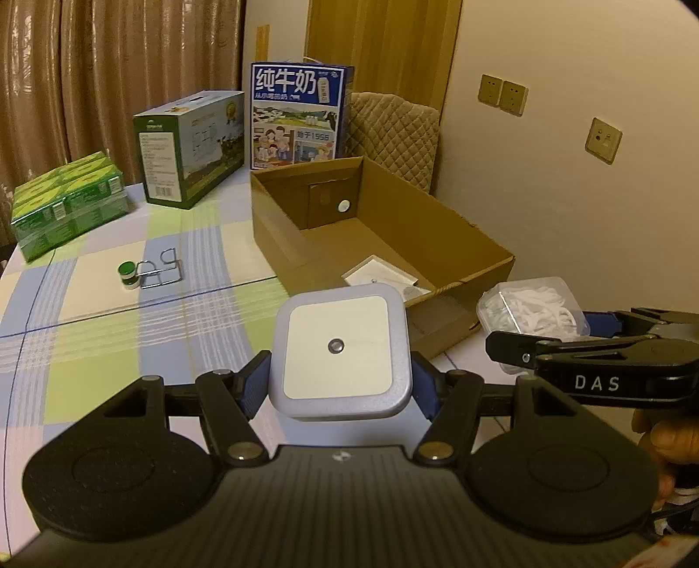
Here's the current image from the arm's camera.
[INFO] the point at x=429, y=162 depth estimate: 96 centimetres.
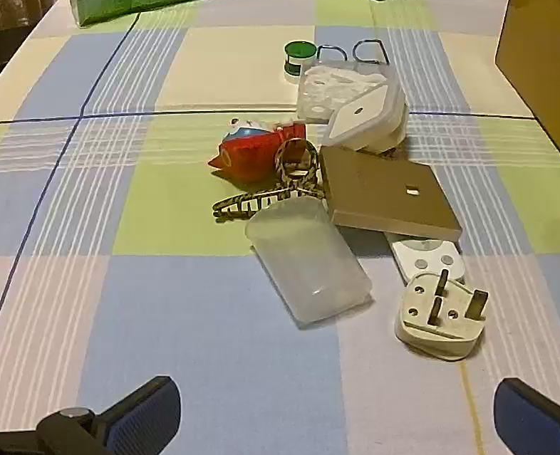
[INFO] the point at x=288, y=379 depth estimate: 28 centimetres.
